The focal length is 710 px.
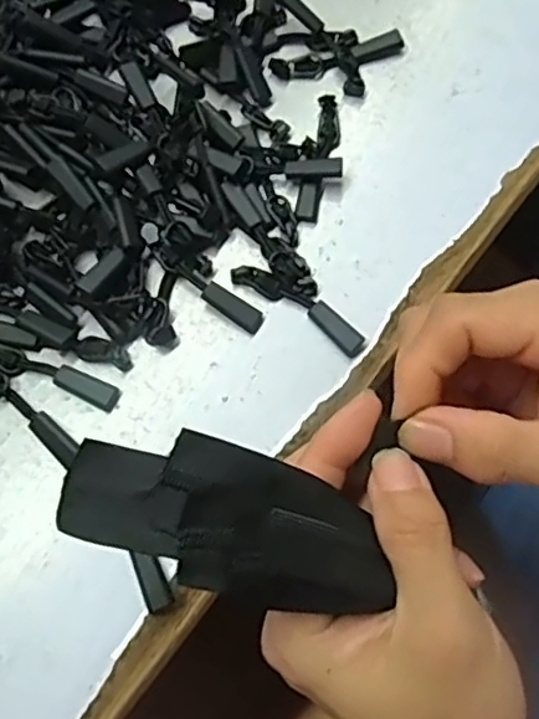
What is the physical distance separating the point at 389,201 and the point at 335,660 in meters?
0.175

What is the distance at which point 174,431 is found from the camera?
265mm

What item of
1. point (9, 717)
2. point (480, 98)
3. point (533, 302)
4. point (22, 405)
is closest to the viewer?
point (533, 302)

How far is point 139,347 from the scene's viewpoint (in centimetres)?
27.7

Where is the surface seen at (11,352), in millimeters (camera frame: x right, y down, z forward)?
(-97, -3, 274)

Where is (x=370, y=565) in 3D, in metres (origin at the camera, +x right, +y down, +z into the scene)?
(0.028, 0.057, 0.199)

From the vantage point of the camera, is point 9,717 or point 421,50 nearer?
point 9,717

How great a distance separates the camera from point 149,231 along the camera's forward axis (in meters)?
0.274

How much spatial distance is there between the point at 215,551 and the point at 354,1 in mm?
258

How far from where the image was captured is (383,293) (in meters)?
0.277

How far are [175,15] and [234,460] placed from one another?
0.219m

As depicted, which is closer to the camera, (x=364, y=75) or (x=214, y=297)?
(x=214, y=297)

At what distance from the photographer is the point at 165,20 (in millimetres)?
310

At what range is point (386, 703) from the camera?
7.48 inches

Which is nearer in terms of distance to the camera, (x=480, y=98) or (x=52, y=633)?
(x=52, y=633)

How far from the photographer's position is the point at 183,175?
0.940 ft

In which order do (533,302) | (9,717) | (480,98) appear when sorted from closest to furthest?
(533,302), (9,717), (480,98)

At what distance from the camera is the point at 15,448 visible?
26.7 cm

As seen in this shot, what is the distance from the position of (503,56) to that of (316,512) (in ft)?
0.746

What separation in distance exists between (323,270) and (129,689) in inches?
6.45

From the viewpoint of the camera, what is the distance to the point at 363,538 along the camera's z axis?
0.662ft

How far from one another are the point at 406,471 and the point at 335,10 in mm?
218

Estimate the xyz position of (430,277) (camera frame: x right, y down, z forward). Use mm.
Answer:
(64, -33, 280)
